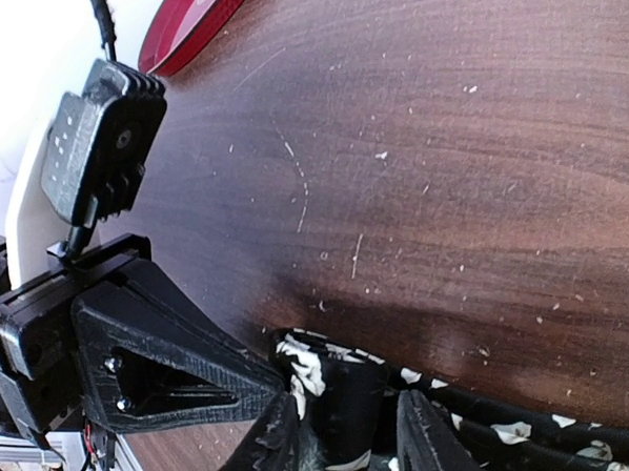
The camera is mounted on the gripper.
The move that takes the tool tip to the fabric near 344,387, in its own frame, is 0.0 inches left, 0.2 inches up and 0.2 inches forward.
